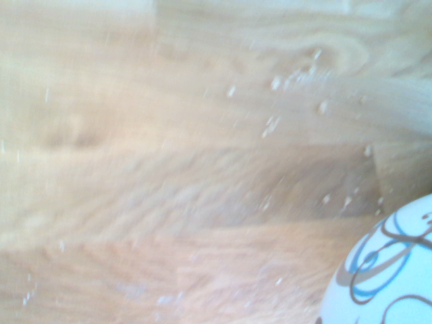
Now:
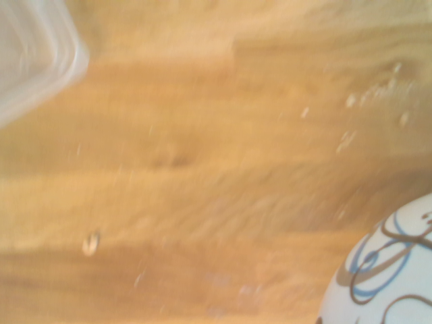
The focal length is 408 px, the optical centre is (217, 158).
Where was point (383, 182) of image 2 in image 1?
[305, 171]
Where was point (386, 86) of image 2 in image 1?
[307, 72]
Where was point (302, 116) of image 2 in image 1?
[228, 96]
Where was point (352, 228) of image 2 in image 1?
[276, 219]
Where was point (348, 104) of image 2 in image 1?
[273, 87]
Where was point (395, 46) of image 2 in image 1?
[315, 32]
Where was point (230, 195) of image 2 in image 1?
[149, 184]
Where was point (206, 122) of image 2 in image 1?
[118, 93]
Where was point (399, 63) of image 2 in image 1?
[319, 50]
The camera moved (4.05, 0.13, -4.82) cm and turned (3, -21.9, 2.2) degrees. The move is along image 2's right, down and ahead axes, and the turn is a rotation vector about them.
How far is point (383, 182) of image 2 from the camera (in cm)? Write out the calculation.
Same point in image 1: (305, 171)
Lens distortion: small
With the camera's turn undone = (305, 171) rotated by (-3, 21.9, -2.2) degrees = (495, 190)
Parallax in x = 495 − 383 = 112 px
Pixels from centre = 495 − 217 = 278 px
Depth = (focal length × move right − pixels from centre × move ahead) ÷ parallax = (408 × 4.05 − 278 × (-4.82)) ÷ 112 = (1652.4 − (-1339.96)) ÷ 112 = 2992.36 ÷ 112 = 26.7 cm
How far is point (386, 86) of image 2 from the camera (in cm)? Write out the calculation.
Same point in image 1: (307, 72)
Lens distortion: small
With the camera's turn undone = (307, 72) rotated by (-3, 21.9, -2.2) degrees = (490, 74)
Parallax in x = 490 − 386 = 104 px
Pixels from centre = 490 − 217 = 273 px
Depth = (focal length × move right − pixels from centre × move ahead) ÷ parallax = (408 × 4.05 − 273 × (-4.82)) ÷ 104 = (1652.4 − (-1315.86)) ÷ 104 = 2968.26 ÷ 104 = 28.5 cm
